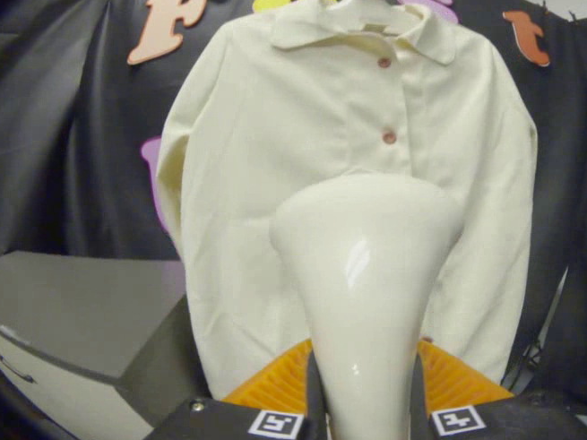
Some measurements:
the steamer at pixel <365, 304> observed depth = 0.109 m
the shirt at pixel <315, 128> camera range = 0.274 m
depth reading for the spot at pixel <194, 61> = 0.552 m
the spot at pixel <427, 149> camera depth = 0.275 m
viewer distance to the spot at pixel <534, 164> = 0.281 m
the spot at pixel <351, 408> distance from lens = 0.092 m
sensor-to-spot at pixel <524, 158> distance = 0.273 m
